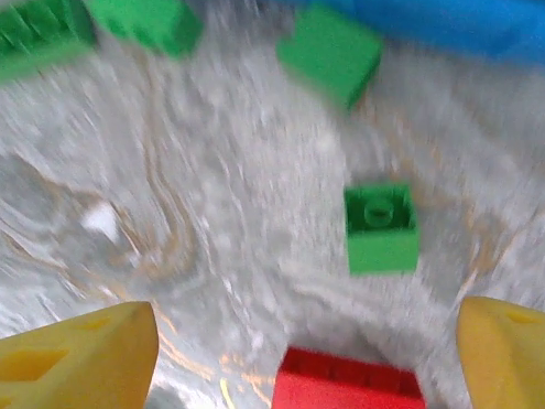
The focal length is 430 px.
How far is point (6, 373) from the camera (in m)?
0.069
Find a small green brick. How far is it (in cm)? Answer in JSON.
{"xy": [381, 227], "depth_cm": 19.3}
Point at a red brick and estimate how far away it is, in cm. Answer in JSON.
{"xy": [348, 390], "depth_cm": 17.9}
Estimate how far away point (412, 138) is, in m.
0.218
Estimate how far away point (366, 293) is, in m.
0.213
